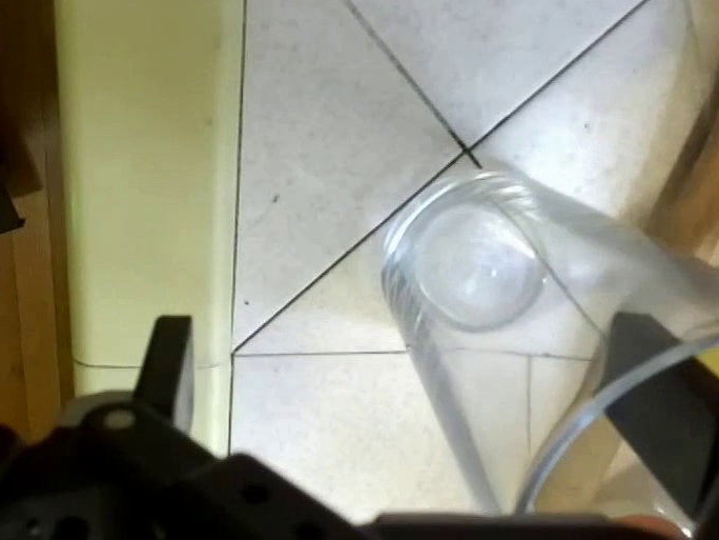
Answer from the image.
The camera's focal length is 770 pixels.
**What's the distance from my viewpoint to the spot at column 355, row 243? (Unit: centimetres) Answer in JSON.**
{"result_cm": 26.5}

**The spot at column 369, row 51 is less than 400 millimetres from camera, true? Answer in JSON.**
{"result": true}

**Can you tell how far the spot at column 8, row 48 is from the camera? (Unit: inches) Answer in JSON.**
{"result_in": 39.8}

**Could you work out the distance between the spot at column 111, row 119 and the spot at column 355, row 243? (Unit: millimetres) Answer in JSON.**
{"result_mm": 91}

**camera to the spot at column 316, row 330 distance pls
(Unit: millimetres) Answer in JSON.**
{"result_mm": 277}

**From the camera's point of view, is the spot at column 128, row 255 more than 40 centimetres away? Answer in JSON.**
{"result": false}

